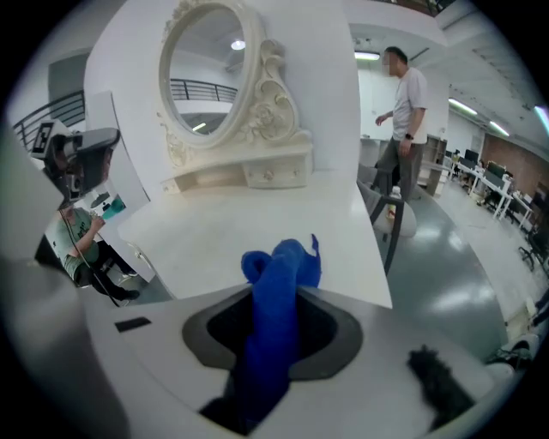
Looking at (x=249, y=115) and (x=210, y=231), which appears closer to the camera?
(x=210, y=231)

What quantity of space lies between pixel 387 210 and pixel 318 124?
63.7 centimetres

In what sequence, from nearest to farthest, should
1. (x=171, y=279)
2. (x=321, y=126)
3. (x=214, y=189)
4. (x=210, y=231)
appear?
(x=171, y=279), (x=210, y=231), (x=321, y=126), (x=214, y=189)

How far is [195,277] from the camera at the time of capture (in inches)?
5.94

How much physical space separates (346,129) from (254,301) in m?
0.443

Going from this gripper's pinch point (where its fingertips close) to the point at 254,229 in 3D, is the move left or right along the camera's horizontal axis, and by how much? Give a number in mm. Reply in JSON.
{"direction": "left", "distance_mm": 31}

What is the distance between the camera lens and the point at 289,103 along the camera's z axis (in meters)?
0.277

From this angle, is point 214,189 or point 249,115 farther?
point 214,189

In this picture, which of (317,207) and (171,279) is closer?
(171,279)

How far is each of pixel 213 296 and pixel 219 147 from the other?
1.708 ft

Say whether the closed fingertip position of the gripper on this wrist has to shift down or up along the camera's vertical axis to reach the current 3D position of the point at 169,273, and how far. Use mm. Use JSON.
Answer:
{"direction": "down", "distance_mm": 29}

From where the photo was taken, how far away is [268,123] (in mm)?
325

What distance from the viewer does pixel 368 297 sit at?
0.113 metres

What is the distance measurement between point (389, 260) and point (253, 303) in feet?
2.878

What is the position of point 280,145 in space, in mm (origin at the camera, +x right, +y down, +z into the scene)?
(9, -232, 363)

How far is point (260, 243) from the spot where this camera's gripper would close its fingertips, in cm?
8.4

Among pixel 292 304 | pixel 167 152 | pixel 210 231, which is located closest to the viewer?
pixel 292 304

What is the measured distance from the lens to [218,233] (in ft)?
0.731

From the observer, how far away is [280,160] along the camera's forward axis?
28.1 centimetres

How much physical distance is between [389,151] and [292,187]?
40.82 inches

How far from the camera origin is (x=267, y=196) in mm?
307

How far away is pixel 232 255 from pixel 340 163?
0.403m

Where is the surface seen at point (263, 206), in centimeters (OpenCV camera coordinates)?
(-2.8, -3.1, 27.3)

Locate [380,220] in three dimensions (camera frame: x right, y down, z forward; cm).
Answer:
(55.4, 0.0, 58.5)

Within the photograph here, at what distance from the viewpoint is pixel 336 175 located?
354mm

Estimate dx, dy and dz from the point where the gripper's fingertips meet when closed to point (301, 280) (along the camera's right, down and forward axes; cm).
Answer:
(3.1, 0.5, 1.1)

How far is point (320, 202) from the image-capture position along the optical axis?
0.811ft
